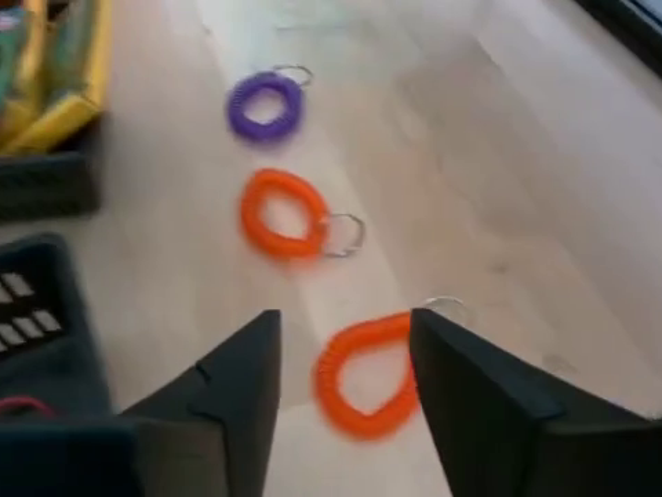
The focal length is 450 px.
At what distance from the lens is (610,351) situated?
21.1 centimetres

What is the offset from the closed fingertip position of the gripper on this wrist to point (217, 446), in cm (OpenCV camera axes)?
(-1.7, 0.5, -5.6)

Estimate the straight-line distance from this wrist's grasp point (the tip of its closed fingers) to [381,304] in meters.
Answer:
0.10

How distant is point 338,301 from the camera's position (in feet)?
0.68

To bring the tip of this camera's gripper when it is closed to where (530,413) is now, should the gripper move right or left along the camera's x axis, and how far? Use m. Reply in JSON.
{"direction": "right", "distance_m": 0.023}

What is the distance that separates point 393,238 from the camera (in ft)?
0.75

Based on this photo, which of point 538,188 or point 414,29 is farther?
point 414,29

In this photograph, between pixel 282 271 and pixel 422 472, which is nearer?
pixel 422 472

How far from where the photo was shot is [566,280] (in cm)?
22.9

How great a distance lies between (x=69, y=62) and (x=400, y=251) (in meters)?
0.17

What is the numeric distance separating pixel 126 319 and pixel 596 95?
32.6cm

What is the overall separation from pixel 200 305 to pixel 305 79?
0.17 meters

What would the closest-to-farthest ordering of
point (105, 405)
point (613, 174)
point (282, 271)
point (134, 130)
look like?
1. point (105, 405)
2. point (282, 271)
3. point (134, 130)
4. point (613, 174)

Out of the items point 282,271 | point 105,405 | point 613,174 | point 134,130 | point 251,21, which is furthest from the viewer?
point 251,21

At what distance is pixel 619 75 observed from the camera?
33.0cm

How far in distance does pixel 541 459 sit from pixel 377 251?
0.547 ft

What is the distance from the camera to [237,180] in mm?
237

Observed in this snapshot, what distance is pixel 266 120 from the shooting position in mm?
262

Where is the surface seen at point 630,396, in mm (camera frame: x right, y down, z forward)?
(130, 64, 200)

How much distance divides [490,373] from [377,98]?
0.794ft

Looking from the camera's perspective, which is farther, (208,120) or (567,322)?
(208,120)

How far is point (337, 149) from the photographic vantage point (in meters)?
0.26

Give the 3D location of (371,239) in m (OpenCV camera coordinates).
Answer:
(0.020, -0.004, 0.227)

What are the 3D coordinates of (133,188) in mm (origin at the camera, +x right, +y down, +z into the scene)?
(-103, -31, 225)

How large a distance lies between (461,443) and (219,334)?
0.430 ft

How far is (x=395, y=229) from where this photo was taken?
0.762 ft

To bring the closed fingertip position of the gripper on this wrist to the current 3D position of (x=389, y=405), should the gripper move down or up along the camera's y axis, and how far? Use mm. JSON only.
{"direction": "down", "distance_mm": 45}
